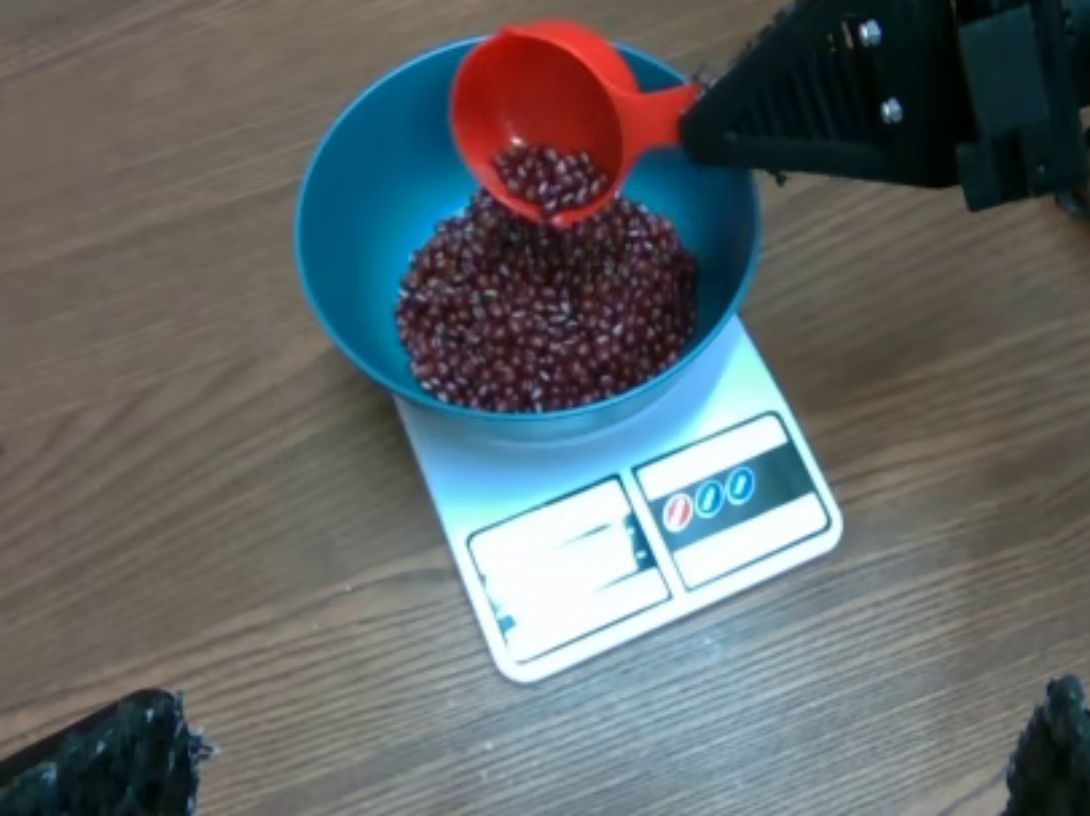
> What depth does the camera see the scoop at (538, 124) at?
Options: 0.294 m | 0.140 m
0.294 m
> What depth does the camera see the scale at (642, 554) at?
Options: 0.723 m | 0.172 m | 0.352 m
0.352 m
> is the scoop at (538, 124) over 0.03 m wide
Options: No | Yes
Yes
> Next, the distance between the scale at (642, 554) and the scoop at (538, 124).
Options: 0.278 m | 0.462 m | 0.168 m
0.168 m
